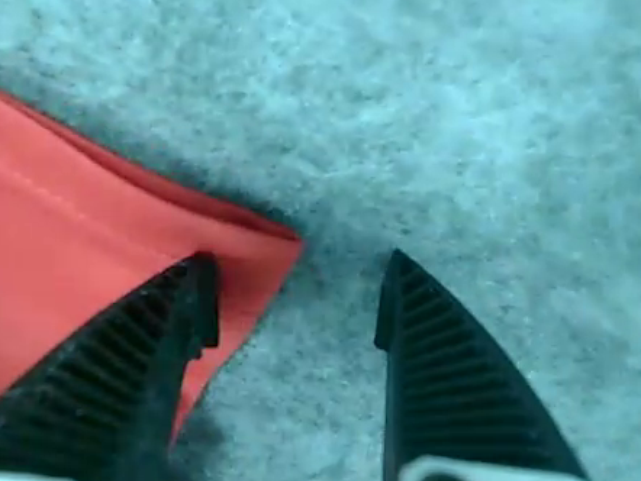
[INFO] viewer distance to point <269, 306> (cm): 13.5
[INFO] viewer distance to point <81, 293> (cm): 12.6
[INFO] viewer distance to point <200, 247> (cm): 12.1
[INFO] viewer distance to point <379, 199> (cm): 12.0
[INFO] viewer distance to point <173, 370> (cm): 10.5
